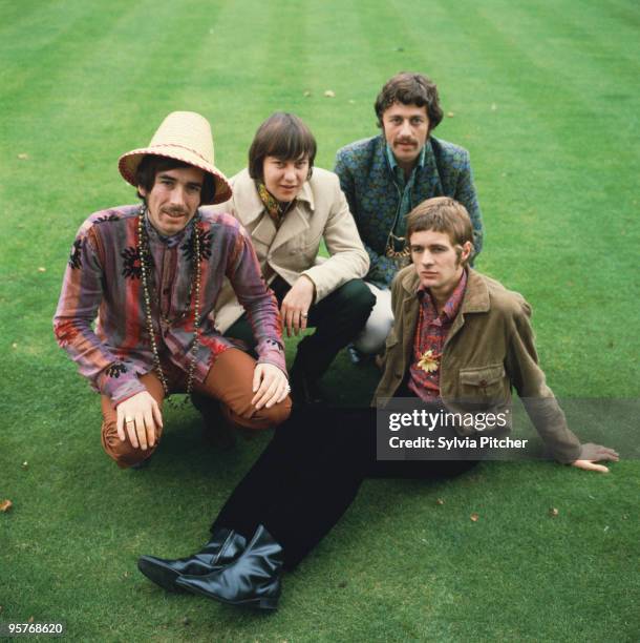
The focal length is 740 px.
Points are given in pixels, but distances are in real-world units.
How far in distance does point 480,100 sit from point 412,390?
633cm

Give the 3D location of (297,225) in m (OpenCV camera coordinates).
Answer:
(-0.11, -0.47, 3.63)

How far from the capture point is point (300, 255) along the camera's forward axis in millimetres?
3709

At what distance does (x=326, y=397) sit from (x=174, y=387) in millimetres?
948

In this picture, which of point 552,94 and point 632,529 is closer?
point 632,529

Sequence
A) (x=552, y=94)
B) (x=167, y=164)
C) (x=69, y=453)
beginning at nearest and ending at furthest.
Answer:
(x=167, y=164), (x=69, y=453), (x=552, y=94)

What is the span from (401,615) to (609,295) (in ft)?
9.90

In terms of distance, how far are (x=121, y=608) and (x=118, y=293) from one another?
3.98 feet

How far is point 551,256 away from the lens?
5395 mm

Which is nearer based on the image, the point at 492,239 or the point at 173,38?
the point at 492,239

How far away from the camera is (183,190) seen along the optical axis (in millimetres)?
2885

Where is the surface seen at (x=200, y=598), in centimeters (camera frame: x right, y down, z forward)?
(-44, 102, 272)

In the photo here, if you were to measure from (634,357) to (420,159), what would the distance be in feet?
5.59

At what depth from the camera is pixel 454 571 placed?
112 inches

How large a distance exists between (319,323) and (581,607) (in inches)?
69.0

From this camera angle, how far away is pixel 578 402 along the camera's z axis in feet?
12.7

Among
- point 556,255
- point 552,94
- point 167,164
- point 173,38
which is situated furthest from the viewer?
point 173,38

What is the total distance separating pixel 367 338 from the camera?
12.4 ft

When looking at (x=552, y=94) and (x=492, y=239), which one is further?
(x=552, y=94)

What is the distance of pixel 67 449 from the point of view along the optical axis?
345cm

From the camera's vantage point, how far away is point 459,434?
10.6 ft

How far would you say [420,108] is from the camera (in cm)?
377

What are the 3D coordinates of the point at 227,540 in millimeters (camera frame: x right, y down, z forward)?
(-346, 814, 2738)
